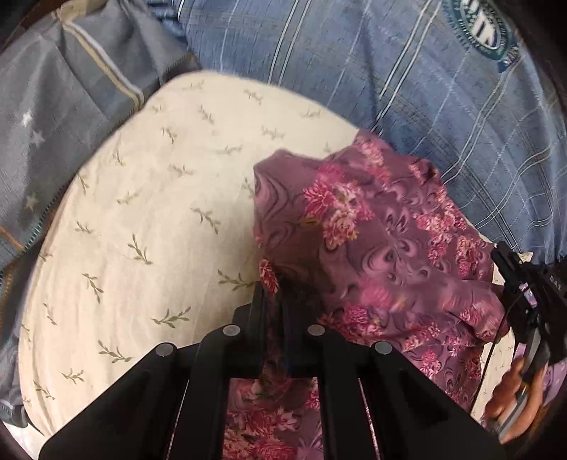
* **cream leaf-print cloth (x, y):** (141,212)
* **range the surface at (376,363) to the surface at (140,329) (m):** 0.142
* **the surface at (406,277) range from camera (m):** 0.165
